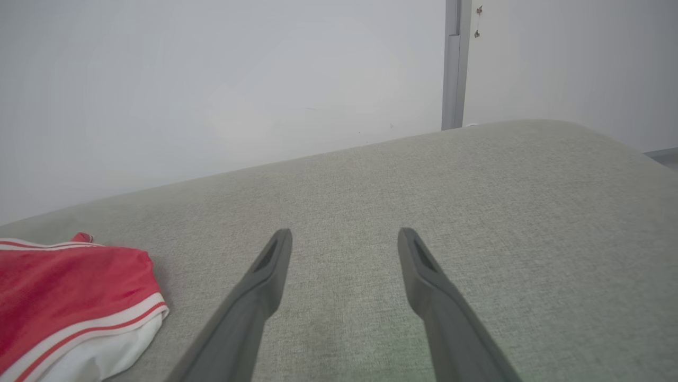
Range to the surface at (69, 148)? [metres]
Approx. 0.525 m
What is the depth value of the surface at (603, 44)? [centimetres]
Approx. 53.4 cm
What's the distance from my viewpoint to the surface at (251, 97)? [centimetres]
Approx. 50.1 cm
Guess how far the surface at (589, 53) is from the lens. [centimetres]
Approx. 54.6 cm
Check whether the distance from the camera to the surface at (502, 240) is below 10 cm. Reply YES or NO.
NO
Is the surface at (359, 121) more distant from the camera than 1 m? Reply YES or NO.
NO
